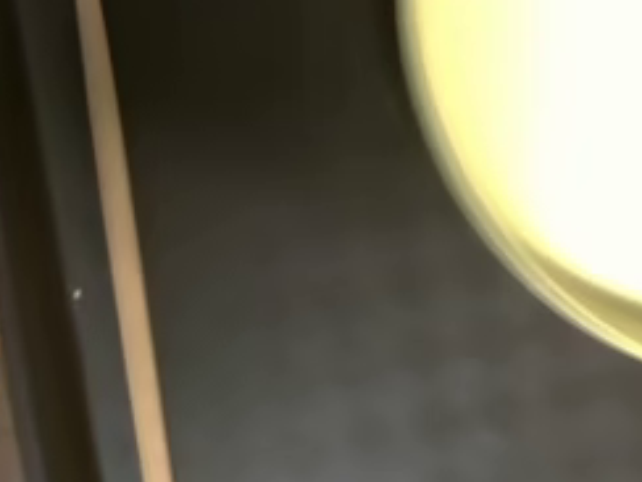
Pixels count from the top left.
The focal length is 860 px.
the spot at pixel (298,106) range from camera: 21.8 cm
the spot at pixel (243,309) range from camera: 21.4 cm
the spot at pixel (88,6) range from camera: 21.0 cm
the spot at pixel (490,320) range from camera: 22.3 cm
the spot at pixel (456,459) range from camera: 22.1 cm
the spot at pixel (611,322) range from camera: 21.5 cm
